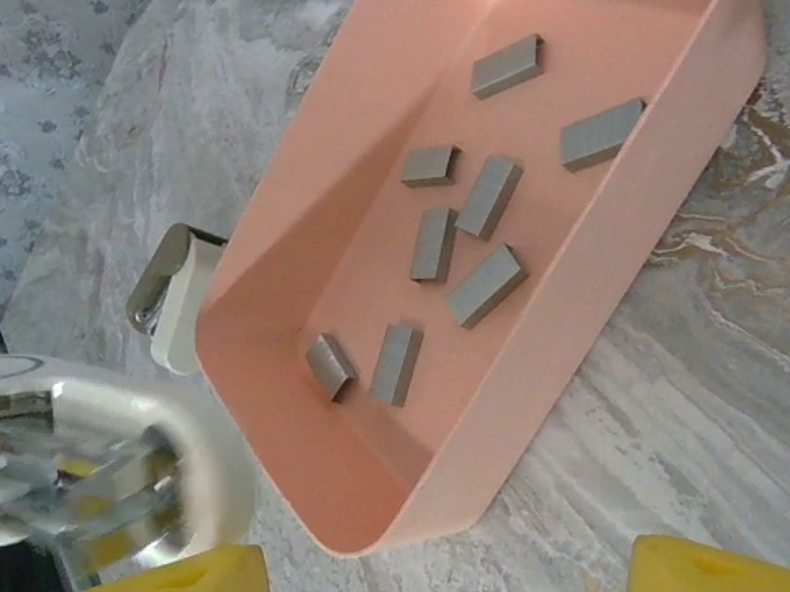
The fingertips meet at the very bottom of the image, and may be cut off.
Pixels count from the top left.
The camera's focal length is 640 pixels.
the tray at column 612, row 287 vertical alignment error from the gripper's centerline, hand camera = Up: 12 mm.
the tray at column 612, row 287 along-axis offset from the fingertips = 83 mm.
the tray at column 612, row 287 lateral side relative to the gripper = Right.
